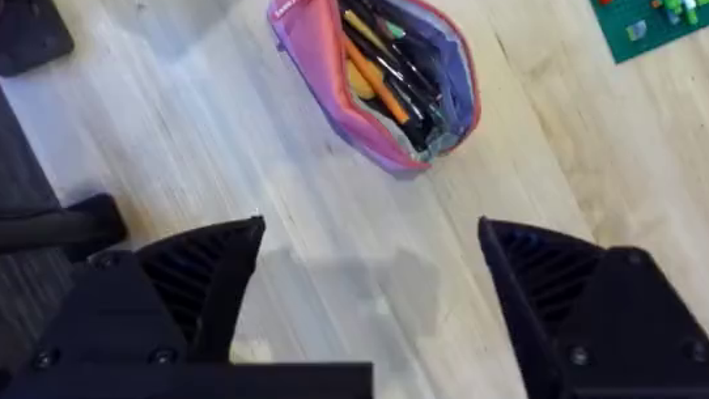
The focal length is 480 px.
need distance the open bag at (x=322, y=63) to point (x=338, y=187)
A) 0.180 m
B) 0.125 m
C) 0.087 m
B)
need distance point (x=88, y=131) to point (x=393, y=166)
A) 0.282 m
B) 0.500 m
A)
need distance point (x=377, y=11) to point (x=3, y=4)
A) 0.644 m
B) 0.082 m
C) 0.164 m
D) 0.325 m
D)
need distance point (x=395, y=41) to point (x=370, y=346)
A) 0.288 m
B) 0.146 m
A)
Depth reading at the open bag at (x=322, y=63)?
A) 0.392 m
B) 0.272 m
A)
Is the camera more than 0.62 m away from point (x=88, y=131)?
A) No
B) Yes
A)
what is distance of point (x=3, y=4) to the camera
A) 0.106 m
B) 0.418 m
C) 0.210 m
B)
